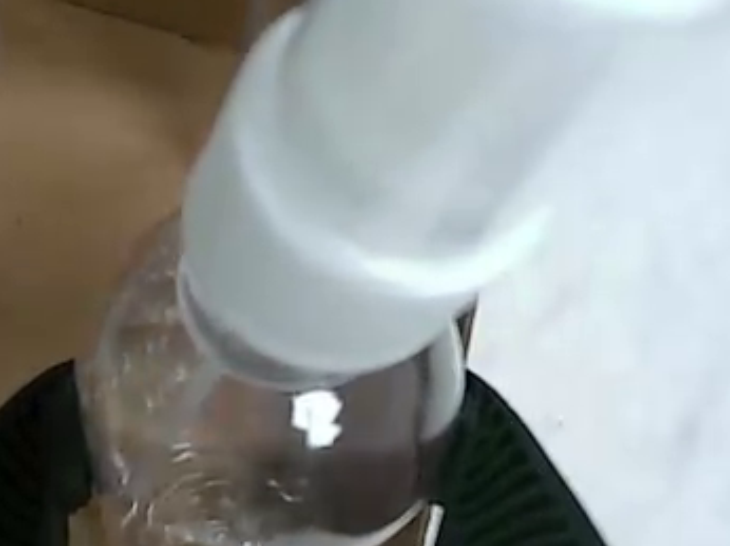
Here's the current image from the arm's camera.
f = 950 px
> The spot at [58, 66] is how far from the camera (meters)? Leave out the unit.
0.205
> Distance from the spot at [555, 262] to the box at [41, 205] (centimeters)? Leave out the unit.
11.0
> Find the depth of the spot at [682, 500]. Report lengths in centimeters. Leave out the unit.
19.9
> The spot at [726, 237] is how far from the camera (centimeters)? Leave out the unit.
22.2
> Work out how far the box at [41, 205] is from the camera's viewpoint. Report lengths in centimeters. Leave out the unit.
19.5
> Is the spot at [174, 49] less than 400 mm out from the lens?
yes
